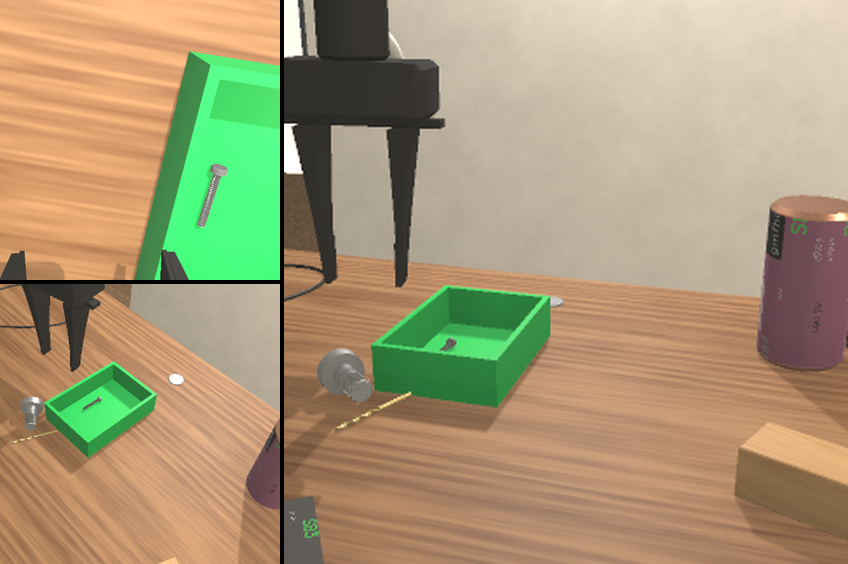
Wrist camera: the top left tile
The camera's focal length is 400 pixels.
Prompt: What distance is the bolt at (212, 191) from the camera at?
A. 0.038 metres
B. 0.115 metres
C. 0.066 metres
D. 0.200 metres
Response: D

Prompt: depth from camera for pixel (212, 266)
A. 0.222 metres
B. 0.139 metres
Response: A

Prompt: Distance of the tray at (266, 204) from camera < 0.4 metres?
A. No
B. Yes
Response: B

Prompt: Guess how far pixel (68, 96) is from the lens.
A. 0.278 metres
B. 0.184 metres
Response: B

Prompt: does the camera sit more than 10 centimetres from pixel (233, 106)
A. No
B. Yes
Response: B

